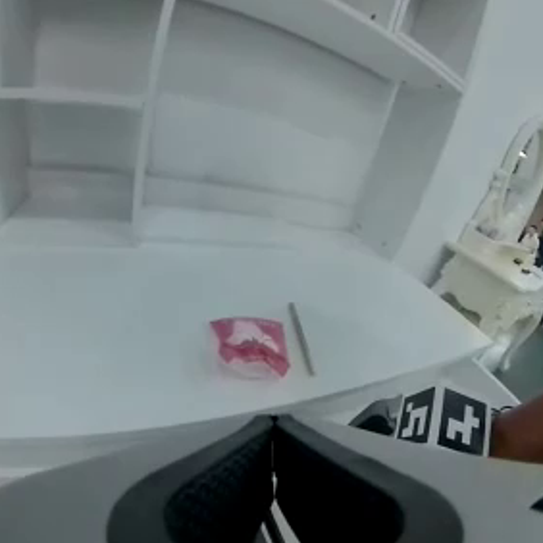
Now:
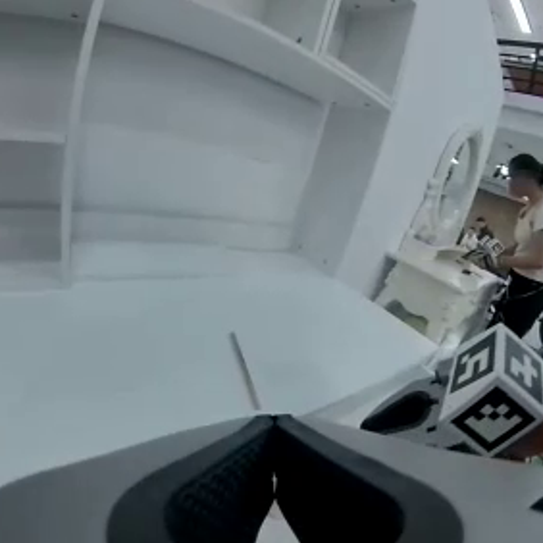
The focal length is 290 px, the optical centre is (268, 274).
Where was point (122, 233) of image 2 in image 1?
[187, 201]
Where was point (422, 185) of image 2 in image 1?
[488, 176]
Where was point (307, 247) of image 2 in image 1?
[366, 228]
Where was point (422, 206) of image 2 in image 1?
[486, 198]
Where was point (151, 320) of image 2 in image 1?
[215, 283]
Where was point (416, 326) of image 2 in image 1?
[471, 319]
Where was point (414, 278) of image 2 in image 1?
[472, 271]
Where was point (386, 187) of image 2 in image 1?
[451, 174]
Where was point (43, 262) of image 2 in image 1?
[113, 223]
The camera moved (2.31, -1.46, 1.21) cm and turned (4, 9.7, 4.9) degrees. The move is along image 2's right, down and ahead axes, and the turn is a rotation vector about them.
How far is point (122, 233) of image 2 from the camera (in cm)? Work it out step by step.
In image 1: (187, 201)
Lens distortion: too large to triangulate
Depth by eye ≈ 69.0 cm
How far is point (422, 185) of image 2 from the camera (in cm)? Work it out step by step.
In image 1: (488, 176)
Lens distortion: too large to triangulate
Depth by eye ≈ 141.3 cm
